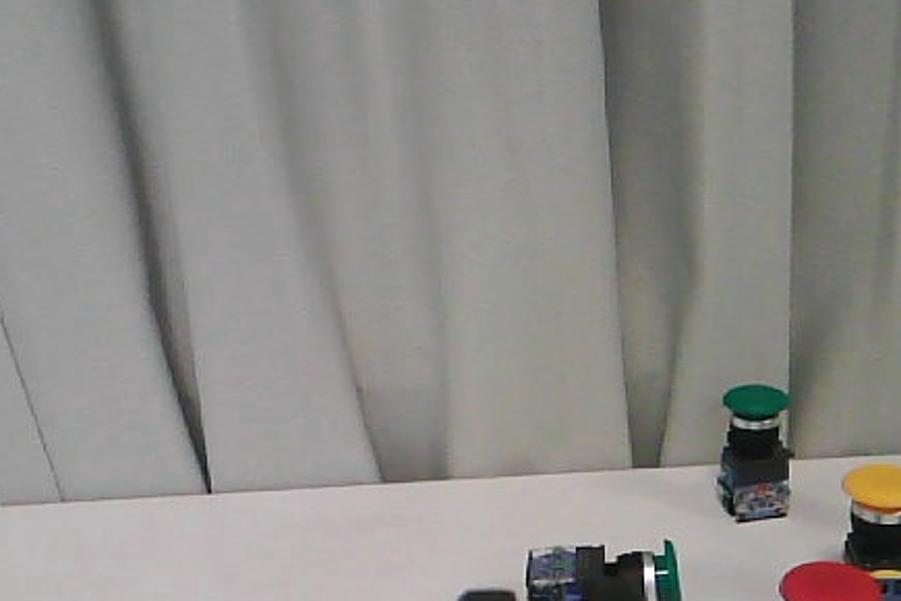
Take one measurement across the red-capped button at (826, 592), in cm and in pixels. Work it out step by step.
Actual size ≈ 3.8 cm
Endpoints: (781, 592), (881, 592)
Size in the image = 881 - 781 = 100 px
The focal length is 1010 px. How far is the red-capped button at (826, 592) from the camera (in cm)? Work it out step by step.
Distance = focal length · actual size / size in the image = 1010 · 3.8 / 100 = 38.4 cm
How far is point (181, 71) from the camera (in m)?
0.564
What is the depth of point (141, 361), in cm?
64.0
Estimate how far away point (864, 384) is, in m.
0.668
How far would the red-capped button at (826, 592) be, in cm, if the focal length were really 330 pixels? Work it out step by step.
Distance = focal length · actual size / size in the image = 330 · 3.8 / 100 = 12.5 cm
